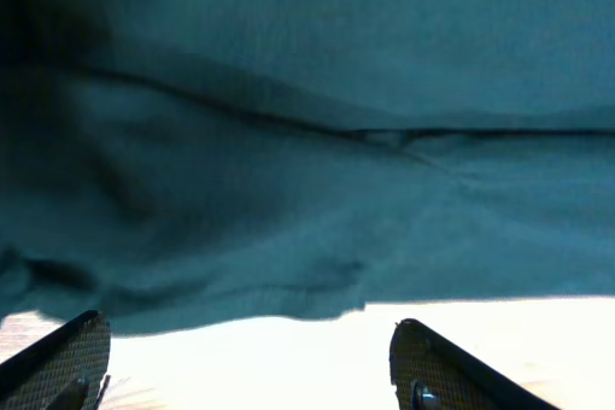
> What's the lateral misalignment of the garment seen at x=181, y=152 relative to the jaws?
3 cm to the left
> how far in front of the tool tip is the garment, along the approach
7 cm
